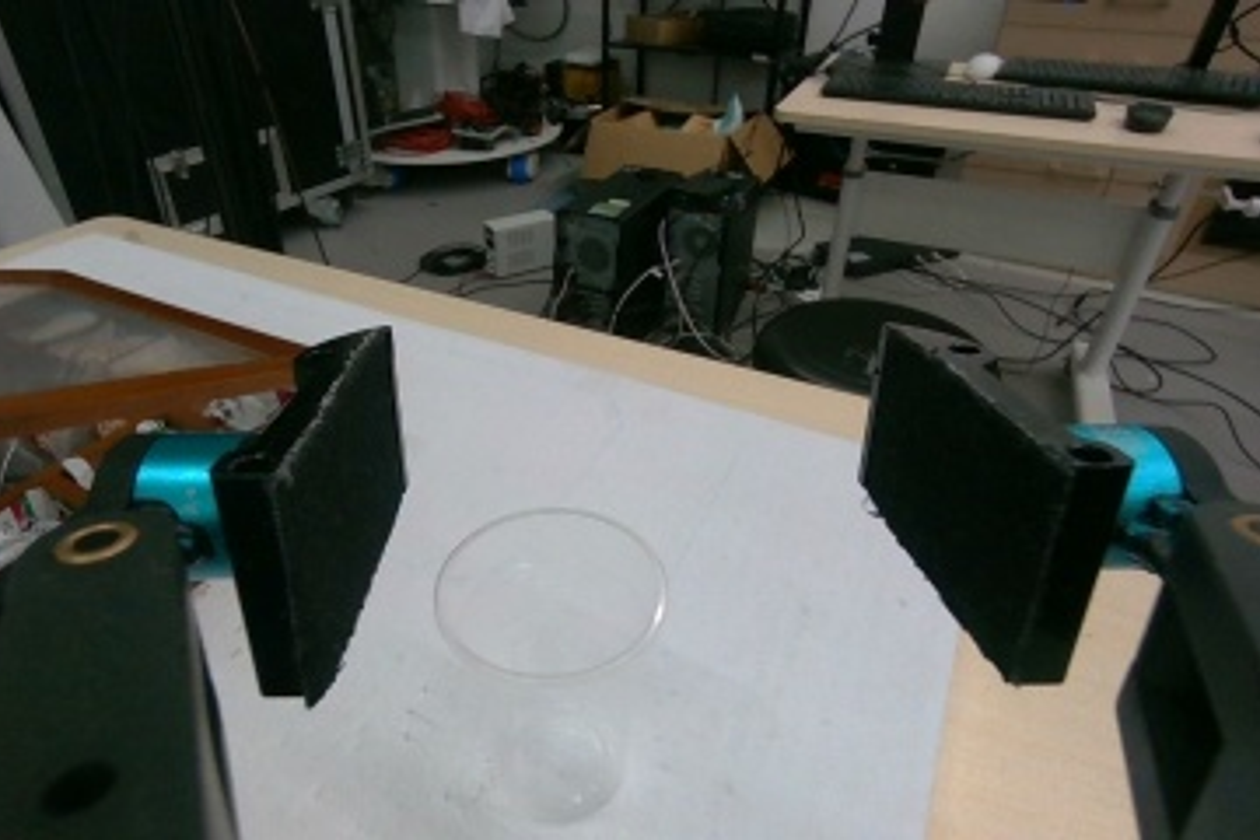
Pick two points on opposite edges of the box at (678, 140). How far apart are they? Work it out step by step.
Physical span ≈ 67.6 cm
Edges: (590, 139), (782, 143)
Span in the image = √((782 − 590)² + (143 − 139)²) = 192 px
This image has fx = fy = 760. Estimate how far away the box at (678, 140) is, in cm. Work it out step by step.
Distance = focal length × physical span / span in the image = 760 × 67.6 / 192 = 267.6 cm
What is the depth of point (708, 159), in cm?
247.6
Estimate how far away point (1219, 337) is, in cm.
193.0
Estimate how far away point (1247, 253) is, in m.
1.996
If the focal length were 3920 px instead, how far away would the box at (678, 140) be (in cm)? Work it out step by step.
Distance = focal length × physical span / span in the image = 3920 × 67.6 / 192 = 1380.2 cm
